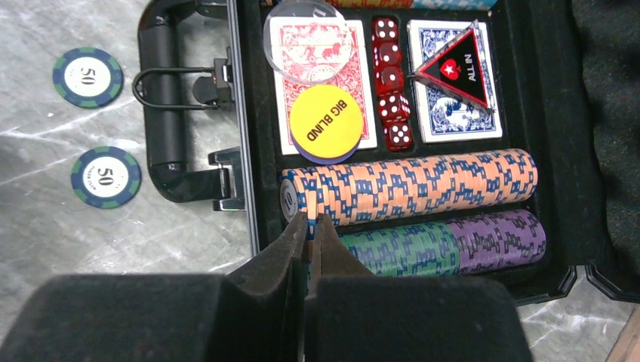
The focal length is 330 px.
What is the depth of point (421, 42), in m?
0.236
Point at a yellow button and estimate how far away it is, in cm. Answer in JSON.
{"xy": [325, 117], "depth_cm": 20.8}
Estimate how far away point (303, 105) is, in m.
0.207
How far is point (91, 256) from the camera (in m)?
0.205
